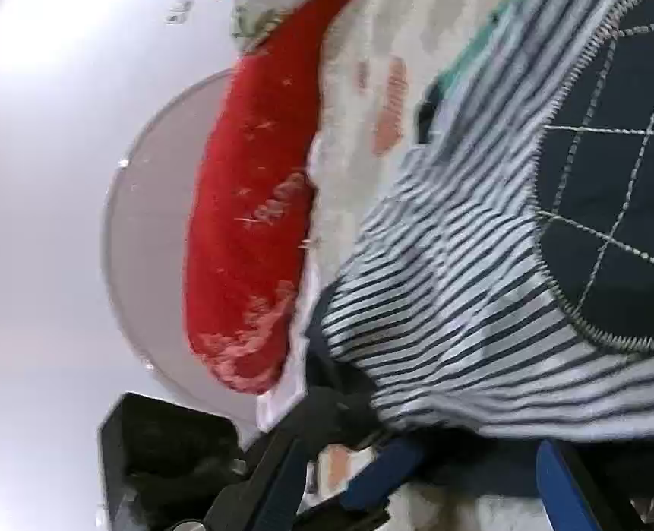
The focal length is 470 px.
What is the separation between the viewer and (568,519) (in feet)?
0.24

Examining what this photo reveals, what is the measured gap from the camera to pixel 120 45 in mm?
1890

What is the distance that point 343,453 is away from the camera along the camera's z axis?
41.0 centimetres

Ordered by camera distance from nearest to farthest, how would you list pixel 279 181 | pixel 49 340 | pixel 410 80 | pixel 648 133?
pixel 648 133, pixel 410 80, pixel 279 181, pixel 49 340

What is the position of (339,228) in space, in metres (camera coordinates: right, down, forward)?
(0.014, -0.041, 0.519)

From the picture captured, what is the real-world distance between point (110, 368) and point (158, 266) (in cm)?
42.0

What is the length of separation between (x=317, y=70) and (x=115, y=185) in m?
1.27

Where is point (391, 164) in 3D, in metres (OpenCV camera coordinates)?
(0.047, -0.076, 0.344)

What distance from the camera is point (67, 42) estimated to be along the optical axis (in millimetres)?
1861

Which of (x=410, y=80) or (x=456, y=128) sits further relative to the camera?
(x=410, y=80)

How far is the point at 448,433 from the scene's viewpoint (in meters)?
0.18

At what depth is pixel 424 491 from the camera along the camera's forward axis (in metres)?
0.22

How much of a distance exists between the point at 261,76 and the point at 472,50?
66.4 cm

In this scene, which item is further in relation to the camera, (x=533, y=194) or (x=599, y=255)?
(x=533, y=194)

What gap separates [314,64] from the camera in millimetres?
719

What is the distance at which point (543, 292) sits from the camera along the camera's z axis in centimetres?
12.6

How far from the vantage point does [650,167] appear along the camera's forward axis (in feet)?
0.28

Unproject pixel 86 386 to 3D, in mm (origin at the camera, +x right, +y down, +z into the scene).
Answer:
(-924, 414, 1550)

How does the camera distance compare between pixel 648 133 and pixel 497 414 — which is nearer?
pixel 648 133

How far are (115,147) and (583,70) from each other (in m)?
1.96

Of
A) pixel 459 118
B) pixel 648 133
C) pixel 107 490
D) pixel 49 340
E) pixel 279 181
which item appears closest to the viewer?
pixel 648 133

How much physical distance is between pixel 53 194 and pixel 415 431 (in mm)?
1939

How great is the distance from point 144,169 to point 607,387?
6.126 feet
